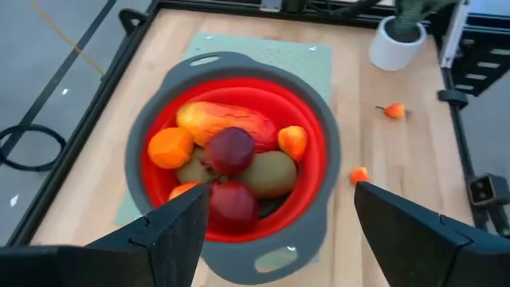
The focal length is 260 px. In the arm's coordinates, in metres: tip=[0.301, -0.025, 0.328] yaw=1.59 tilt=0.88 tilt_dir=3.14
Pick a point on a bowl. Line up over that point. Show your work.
Bowl: at (278, 231)
Where the gripper would land: (267, 239)
Offset right in the image ≈ 0.009 m
Offset up in the image ≈ 0.006 m
Image right, in the arm's axes = (cos(yaw), sin(yaw)) = (cos(1.59), sin(1.59)) = (-0.019, 1.000)
Image up, in the arm's axes = (-sin(yaw), cos(yaw)) = (-1.000, -0.019)
Move = offset right × image right + offset up × image up = 0.009 × (-0.019, 1.000) + 0.006 × (-1.000, -0.019) = (-0.006, 0.009) m
Goal = tip + move = (0.301, -0.025) + (-0.006, 0.009) = (0.295, -0.016) m
Distance to move = √((-0.006)² + 0.009²) = 0.011 m
Lined up before moving (within 0.02 m)? 0.011 < 0.02, so yes
